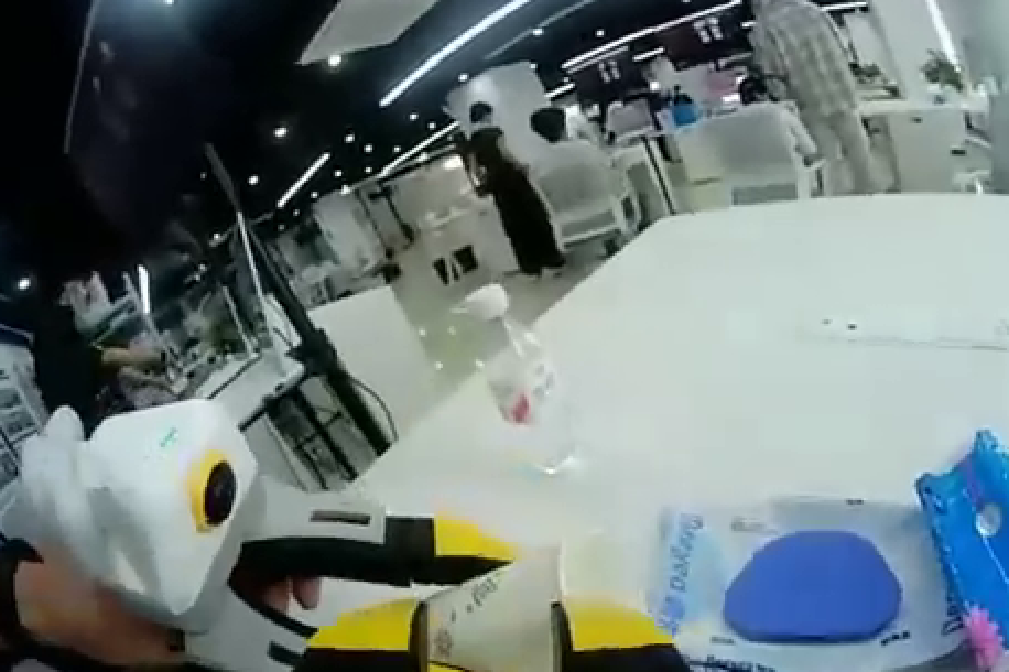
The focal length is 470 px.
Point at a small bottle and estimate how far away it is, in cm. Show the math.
Location: (518, 371)
Edge pixels: (491, 394), (552, 363)
Apparent size = sqrt((552 - 491)^2 + (394 - 363)^2) = 68 px
True size ≈ 5.7 cm
Distance from the camera = focal length * true size / apparent size = 470 * 5.7 / 68 = 39.4 cm
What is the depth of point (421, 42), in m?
3.33
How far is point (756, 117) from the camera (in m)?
1.57
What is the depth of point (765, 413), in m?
0.35
